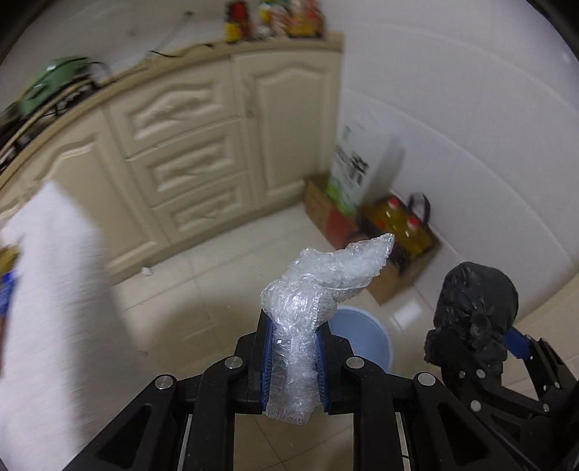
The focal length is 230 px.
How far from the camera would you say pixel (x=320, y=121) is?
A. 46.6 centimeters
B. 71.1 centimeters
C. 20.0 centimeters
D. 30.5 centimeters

B

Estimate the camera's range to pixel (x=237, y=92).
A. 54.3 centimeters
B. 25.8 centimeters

A

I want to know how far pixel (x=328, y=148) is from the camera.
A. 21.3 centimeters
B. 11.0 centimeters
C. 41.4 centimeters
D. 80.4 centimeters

D

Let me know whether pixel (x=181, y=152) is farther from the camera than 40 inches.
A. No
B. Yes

A

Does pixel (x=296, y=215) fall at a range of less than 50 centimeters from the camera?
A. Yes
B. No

B

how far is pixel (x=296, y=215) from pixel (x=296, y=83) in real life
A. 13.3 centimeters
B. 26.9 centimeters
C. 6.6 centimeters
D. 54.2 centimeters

D

